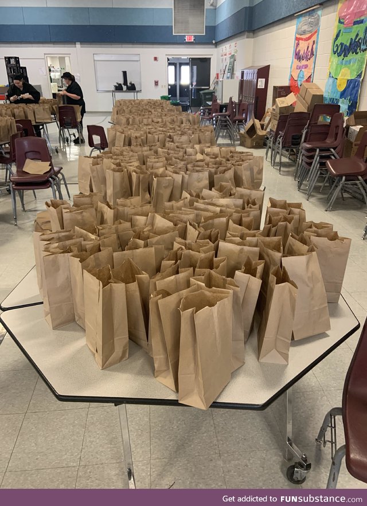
Report the depth value at the metal table leg at <290, 445>. (Unit: meters) Leave out the unit. -> 1.92
